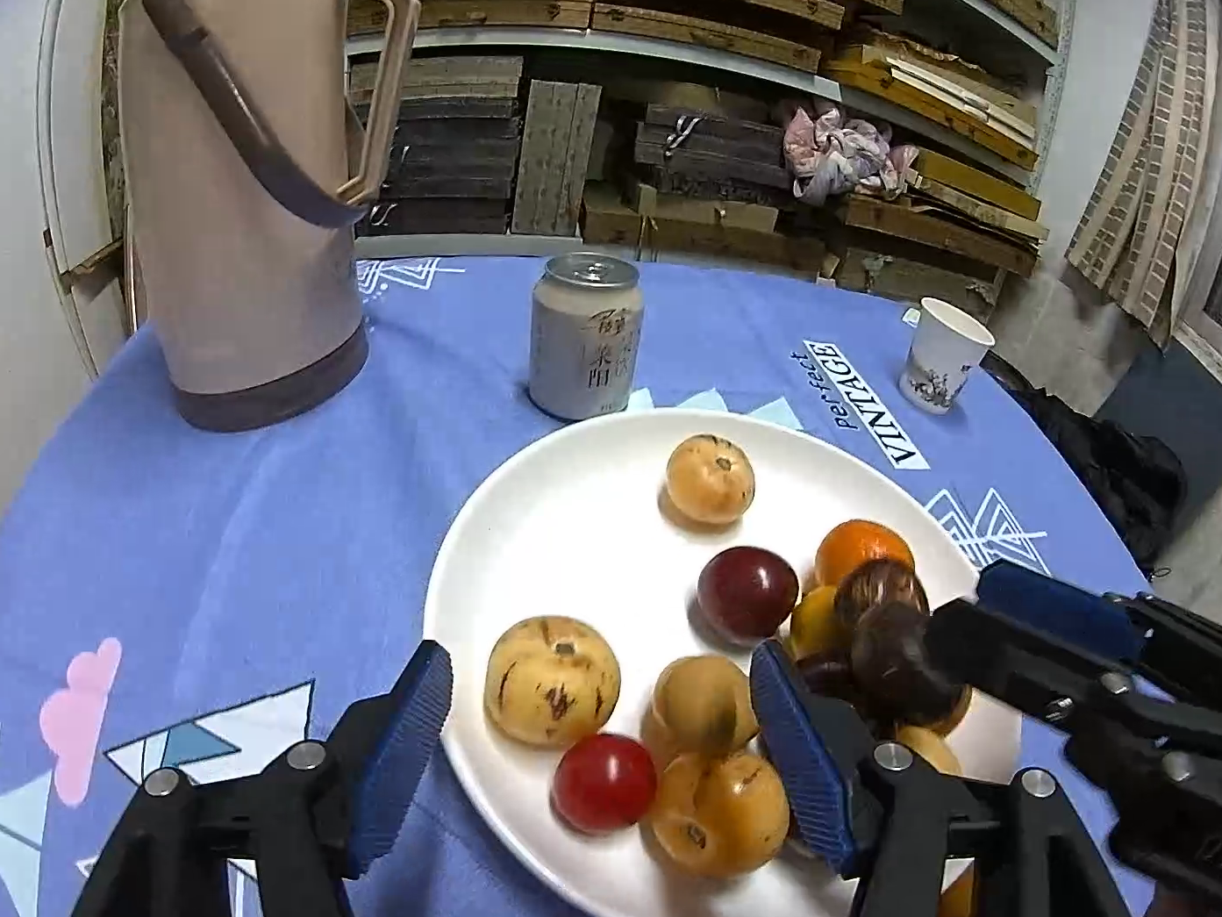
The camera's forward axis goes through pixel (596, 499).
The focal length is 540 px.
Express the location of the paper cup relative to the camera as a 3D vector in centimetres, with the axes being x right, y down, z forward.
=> (28.0, -13.4, 35.1)
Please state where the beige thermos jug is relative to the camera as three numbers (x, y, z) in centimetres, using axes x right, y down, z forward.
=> (-17.3, -17.2, 18.1)
